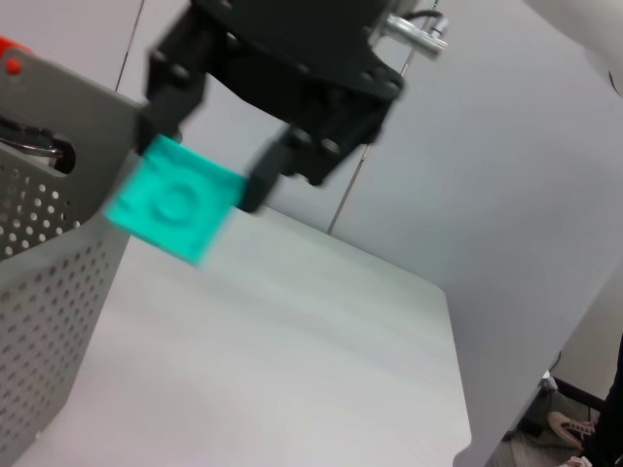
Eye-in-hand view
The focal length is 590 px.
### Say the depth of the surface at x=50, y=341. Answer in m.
0.284 m

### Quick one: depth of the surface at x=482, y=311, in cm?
90.3 cm

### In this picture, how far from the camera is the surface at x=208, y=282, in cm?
60.1 cm

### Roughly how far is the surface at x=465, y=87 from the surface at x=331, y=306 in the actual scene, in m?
0.356 m

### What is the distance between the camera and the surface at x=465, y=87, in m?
0.793 m

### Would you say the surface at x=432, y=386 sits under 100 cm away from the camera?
yes

